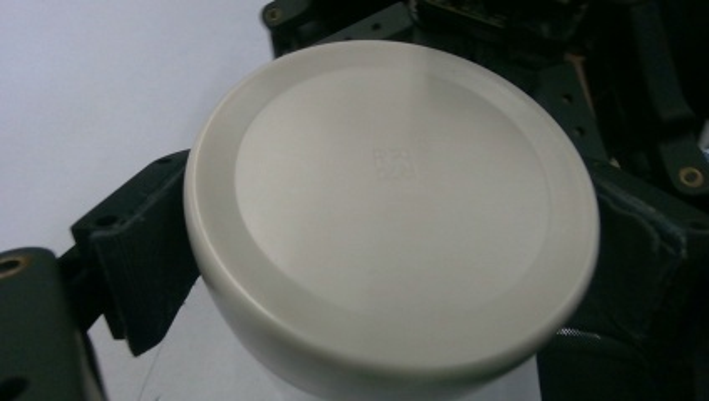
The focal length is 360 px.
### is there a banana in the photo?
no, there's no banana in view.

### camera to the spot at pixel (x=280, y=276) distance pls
approx. 66 mm

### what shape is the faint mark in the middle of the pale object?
it's a small square.

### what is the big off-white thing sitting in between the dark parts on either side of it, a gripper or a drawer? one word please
gripper

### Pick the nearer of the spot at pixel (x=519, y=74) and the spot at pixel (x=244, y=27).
the spot at pixel (x=519, y=74)

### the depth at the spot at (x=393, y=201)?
approx. 76 mm

